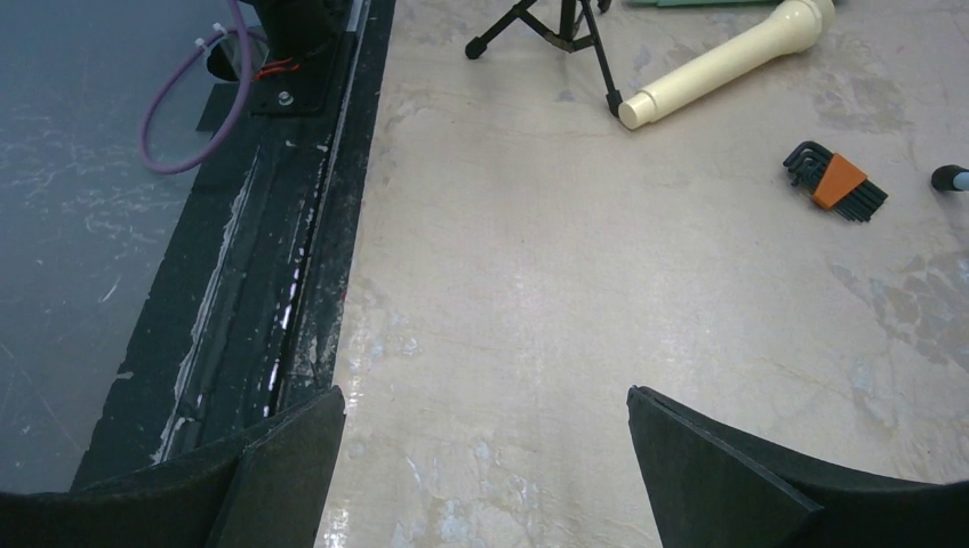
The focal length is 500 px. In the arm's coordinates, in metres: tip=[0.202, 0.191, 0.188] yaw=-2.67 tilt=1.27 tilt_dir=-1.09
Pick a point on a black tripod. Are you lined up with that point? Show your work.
Black tripod: at (563, 40)
Where the gripper would land if it went straight down: (498, 489)
Offset right in the picture ≈ 0.073 m
Offset up in the picture ≈ 0.407 m
Picture right, in the arm's axes = (cos(yaw), sin(yaw)) = (cos(-2.67), sin(-2.67)) = (-0.891, -0.454)
Picture up, in the arm's axes = (-sin(yaw), cos(yaw)) = (0.454, -0.891)
Move = offset right · picture right + offset up · picture up = 0.073 · (-0.891, -0.454) + 0.407 · (0.454, -0.891) = (0.120, -0.396) m
Target = tip + move = (0.202, 0.191) + (0.120, -0.396) = (0.322, -0.205) m
Distance to move = √(0.120² + (-0.396)²) = 0.414 m
Lined up (within 0.02 m)? 0.414 ≥ 0.02, so no
